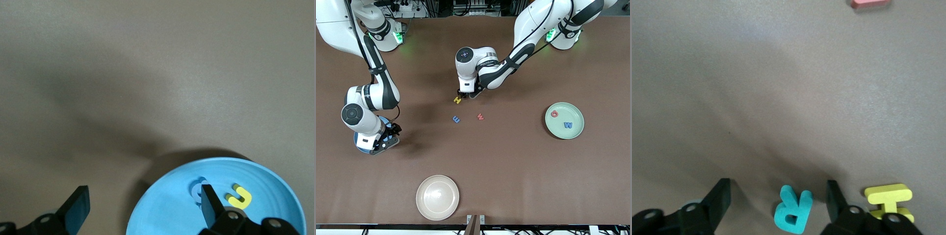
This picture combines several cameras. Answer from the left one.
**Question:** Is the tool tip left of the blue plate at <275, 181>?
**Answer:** yes

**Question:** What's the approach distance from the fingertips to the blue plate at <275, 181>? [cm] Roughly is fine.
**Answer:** 4 centimeters

